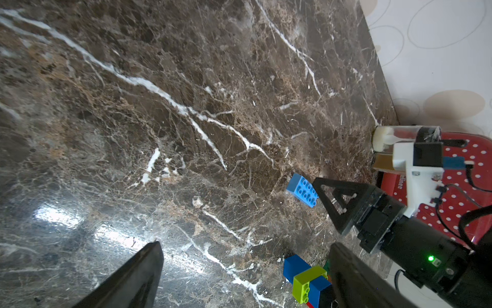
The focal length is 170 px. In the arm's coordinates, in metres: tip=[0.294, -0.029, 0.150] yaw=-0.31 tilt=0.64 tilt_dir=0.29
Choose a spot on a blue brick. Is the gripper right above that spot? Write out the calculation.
Blue brick: at (299, 187)
Where the gripper would land: (184, 184)
Offset right in the image ~ 0.189 m
Offset up in the image ~ -0.030 m
Image right, in the arm's axes = (cos(yaw), sin(yaw)) = (cos(-0.31), sin(-0.31)) = (0.952, -0.305)
Image up, in the arm's axes = (-sin(yaw), cos(yaw)) = (0.305, 0.952)
Move = offset right * image right + offset up * image up = 0.189 * (0.952, -0.305) + (-0.030) * (0.305, 0.952) = (0.171, -0.086) m
Target = tip + move = (0.294, -0.029) + (0.171, -0.086) = (0.465, -0.115) m
Length of the move = sqrt(0.171**2 + (-0.086)**2) = 0.191 m
Lined up (within 0.02 m)? 0.191 >= 0.02, so no
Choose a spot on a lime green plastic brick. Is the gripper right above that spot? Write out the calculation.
Lime green plastic brick: at (315, 272)
Where the gripper would land: (184, 184)
Offset right in the image ~ 0.204 m
Offset up in the image ~ -0.167 m
Image right, in the arm's axes = (cos(yaw), sin(yaw)) = (cos(-0.31), sin(-0.31)) = (0.952, -0.305)
Image up, in the arm's axes = (-sin(yaw), cos(yaw)) = (0.305, 0.952)
Move = offset right * image right + offset up * image up = 0.204 * (0.952, -0.305) + (-0.167) * (0.305, 0.952) = (0.143, -0.221) m
Target = tip + move = (0.294, -0.029) + (0.143, -0.221) = (0.437, -0.250) m
Length of the move = sqrt(0.143**2 + (-0.221)**2) = 0.263 m
Lined up (within 0.02 m)? 0.263 >= 0.02, so no
